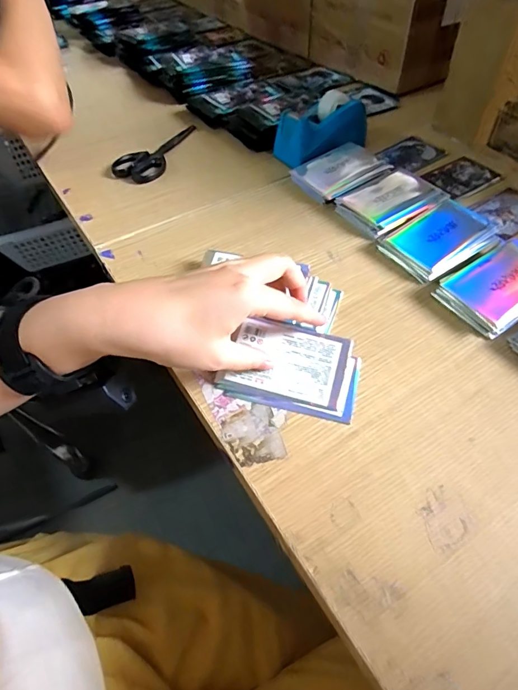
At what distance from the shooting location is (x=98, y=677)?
0.961 feet

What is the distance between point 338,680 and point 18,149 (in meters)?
0.972

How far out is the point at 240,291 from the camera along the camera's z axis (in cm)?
25.9

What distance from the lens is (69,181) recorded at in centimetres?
51.5

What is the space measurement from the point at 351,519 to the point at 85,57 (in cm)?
92.6

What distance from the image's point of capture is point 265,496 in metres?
0.275

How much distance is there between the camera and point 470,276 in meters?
0.377

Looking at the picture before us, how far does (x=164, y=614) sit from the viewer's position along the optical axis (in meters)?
0.355

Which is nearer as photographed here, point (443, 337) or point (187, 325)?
point (187, 325)

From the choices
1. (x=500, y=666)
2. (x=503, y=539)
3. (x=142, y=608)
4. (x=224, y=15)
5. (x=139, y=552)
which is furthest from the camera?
(x=224, y=15)

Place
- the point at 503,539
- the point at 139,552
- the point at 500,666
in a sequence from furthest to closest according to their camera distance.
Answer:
the point at 139,552, the point at 503,539, the point at 500,666

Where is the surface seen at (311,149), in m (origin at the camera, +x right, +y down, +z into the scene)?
(0.062, -0.231, 0.500)

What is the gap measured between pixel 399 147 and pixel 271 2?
0.486 meters

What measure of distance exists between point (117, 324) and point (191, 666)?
12.02 inches

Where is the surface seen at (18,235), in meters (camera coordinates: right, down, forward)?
(-0.367, -0.167, 0.648)

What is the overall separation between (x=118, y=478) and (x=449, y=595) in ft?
3.035

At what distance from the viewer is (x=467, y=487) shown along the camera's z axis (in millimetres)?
276

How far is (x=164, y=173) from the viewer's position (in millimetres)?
516

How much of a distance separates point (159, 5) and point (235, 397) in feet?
3.583

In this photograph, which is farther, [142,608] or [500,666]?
[142,608]

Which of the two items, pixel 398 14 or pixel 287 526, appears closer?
pixel 287 526

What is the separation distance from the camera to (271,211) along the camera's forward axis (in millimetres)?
460

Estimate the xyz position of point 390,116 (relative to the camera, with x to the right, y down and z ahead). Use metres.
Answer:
(0.190, -0.332, 0.616)
